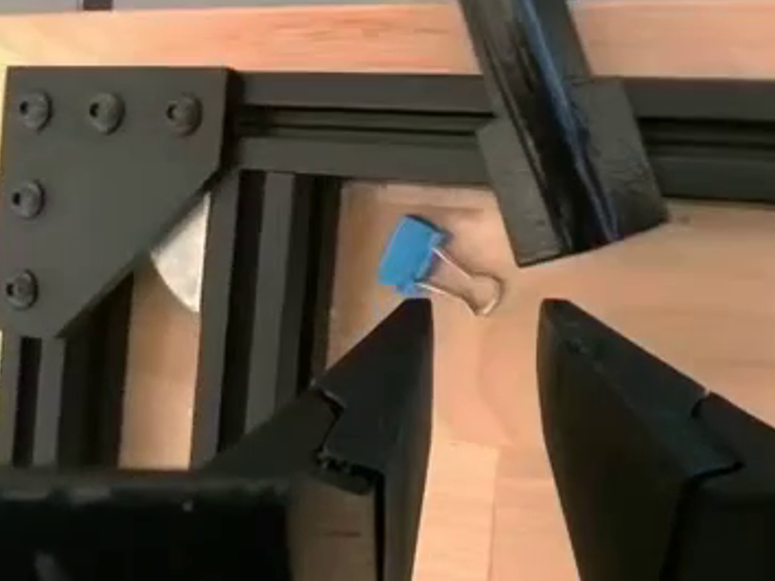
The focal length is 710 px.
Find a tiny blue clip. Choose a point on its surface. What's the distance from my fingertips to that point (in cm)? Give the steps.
Where the fingertips would meet: pixel (486, 337), depth: about 11.0 cm
Tiny blue clip: pixel (410, 257), depth: about 14.6 cm
Ahead = object depth - fingertip depth = 14.6 - 11.0 = 3.6 cm
Right of the fingertips: about -1.2 cm
Down from the fingertips: about -1.0 cm
Total distance = sqrt(ahead^2 + right^2 + down^2) = sqrt(3.6^2 + (-1.2)^2 + (-1.0)^2) = 3.9 cm
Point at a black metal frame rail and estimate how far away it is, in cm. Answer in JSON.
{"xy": [130, 139], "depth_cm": 14.9}
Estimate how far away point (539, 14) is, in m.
0.109
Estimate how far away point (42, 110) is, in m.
0.156
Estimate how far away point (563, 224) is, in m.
0.112
